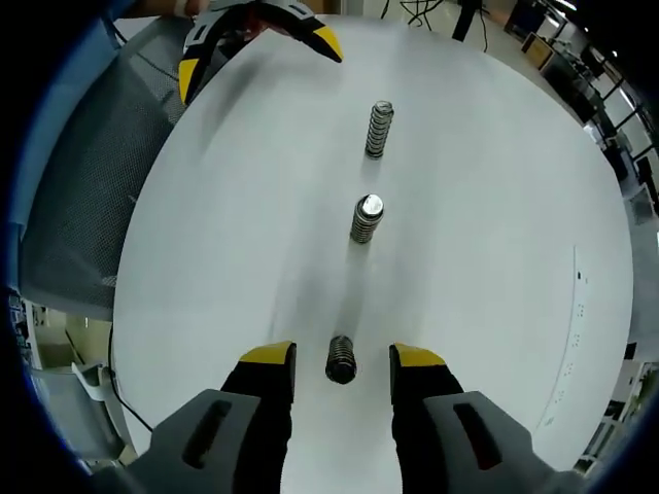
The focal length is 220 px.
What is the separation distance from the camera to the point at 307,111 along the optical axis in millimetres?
187

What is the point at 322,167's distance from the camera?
0.173 metres

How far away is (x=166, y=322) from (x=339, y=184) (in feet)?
0.658

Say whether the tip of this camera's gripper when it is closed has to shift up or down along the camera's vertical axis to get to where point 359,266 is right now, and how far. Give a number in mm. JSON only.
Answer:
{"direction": "up", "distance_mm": 51}

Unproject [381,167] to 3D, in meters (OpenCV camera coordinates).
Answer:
(0.037, -0.071, 0.174)

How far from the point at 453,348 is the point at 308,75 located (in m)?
0.325

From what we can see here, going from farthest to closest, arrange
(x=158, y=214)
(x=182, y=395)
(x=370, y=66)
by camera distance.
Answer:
(x=370, y=66) > (x=158, y=214) > (x=182, y=395)

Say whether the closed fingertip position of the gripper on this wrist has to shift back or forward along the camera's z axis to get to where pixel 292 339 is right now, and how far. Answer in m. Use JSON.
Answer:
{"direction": "forward", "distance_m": 0.022}

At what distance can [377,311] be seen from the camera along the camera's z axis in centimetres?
15.2

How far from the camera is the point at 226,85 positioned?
203 millimetres

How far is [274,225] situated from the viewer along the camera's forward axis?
16.4cm

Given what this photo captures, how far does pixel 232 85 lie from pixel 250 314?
0.930ft

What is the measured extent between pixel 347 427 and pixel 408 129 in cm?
27.4

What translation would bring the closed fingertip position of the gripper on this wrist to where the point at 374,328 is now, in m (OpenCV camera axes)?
(0.022, -0.005, 0.024)

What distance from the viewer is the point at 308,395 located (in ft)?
0.454

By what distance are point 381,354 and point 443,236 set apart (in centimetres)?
10.5

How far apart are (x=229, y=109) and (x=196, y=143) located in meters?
0.056

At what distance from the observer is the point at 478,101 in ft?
0.654

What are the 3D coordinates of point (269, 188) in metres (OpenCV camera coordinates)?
(-0.057, -0.052, 0.170)

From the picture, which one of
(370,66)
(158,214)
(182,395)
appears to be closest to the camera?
(182,395)

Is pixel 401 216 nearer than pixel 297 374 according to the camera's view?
No

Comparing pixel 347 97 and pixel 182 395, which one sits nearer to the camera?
pixel 182 395

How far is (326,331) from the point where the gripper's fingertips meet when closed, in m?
0.026

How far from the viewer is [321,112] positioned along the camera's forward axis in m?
0.187

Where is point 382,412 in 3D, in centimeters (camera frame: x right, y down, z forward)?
(3.5, 12.8, 13.5)

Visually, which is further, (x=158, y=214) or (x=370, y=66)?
(x=370, y=66)

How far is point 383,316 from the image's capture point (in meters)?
0.151
